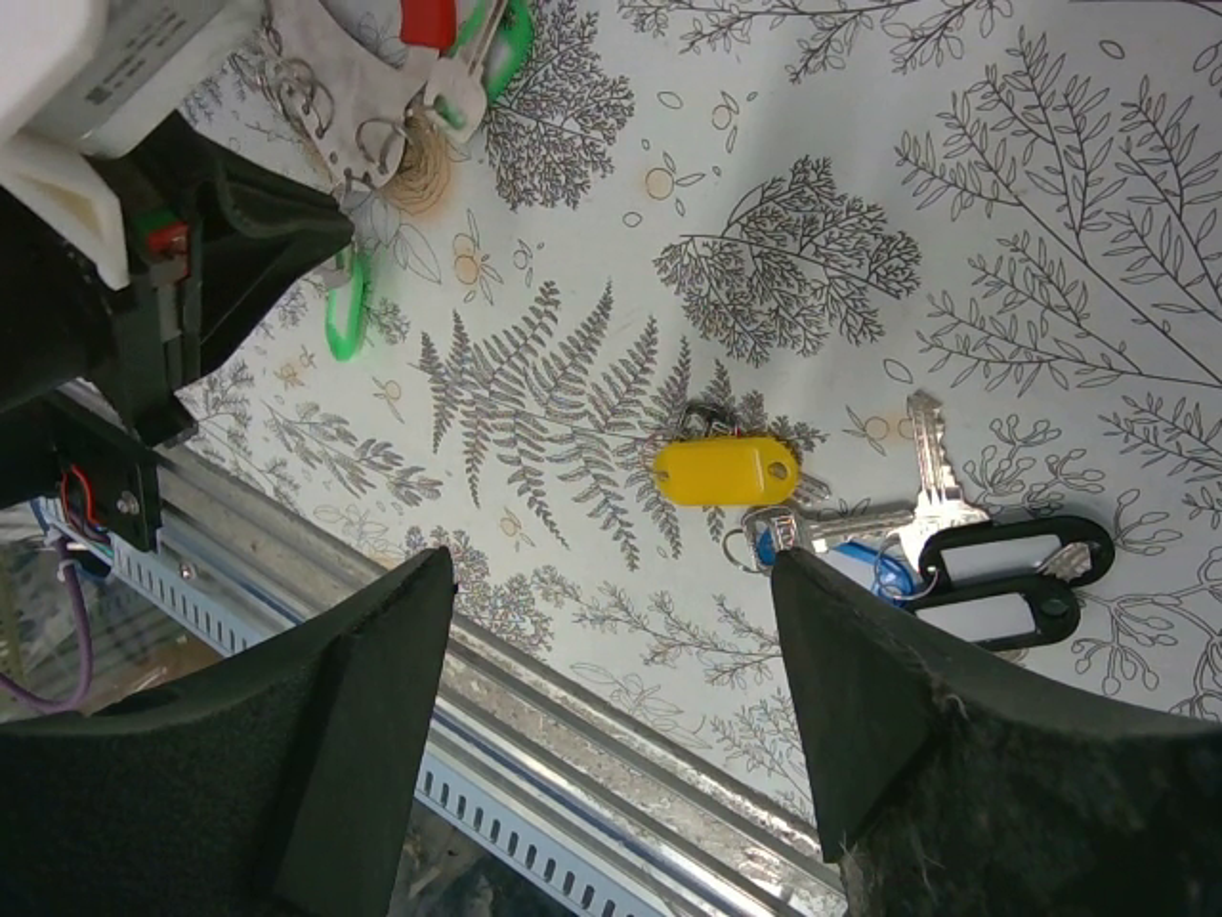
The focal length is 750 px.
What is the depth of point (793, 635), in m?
0.136
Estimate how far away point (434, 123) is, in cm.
25.1
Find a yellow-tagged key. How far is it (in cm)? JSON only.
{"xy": [722, 469], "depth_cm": 23.5}
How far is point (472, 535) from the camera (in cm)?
31.0
